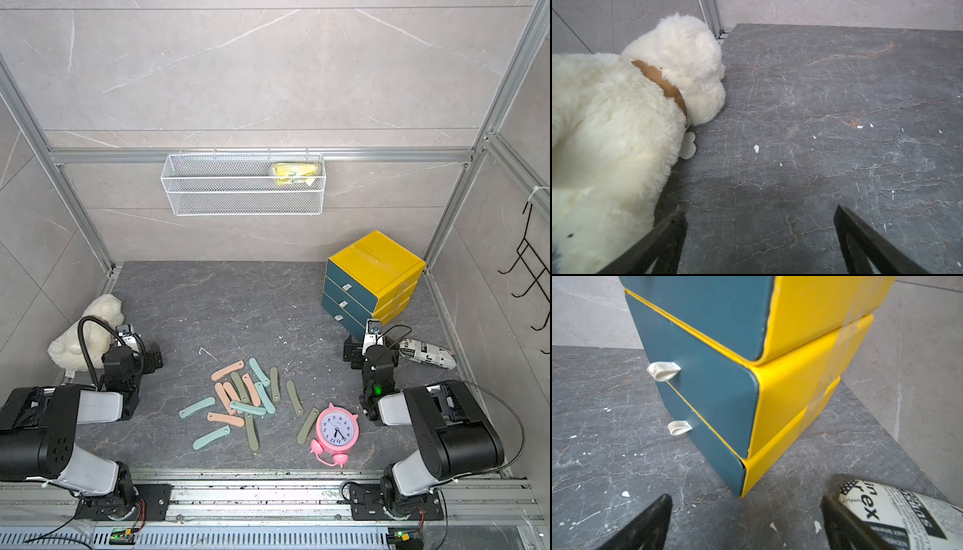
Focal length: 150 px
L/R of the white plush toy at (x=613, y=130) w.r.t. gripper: left
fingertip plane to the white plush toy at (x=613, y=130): 3.7cm
